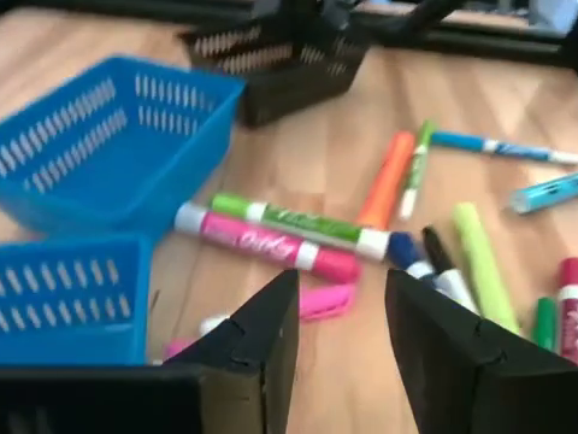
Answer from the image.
Using only one horizontal arrow key, which one, right or left, walks a crosshair from the white-and-blue marker at column 466, row 142 onto the pink-and-white marker at column 247, row 236?
A: right
B: left

B

For the slowest grab of the pink cap at column 576, row 267, should the gripper parked at the left or right edge of the picture be used?
A: right
B: left

B

Which half of the frame is the better place to drop a tool that must not touch the pink cap at column 576, row 267, right or left?
A: left
B: right

A

To bring the pink-and-white marker at column 247, row 236 into the middle of the view after focusing on the white-and-blue marker at column 466, row 142, should I tell the operator to pan left or right?
A: right
B: left

B

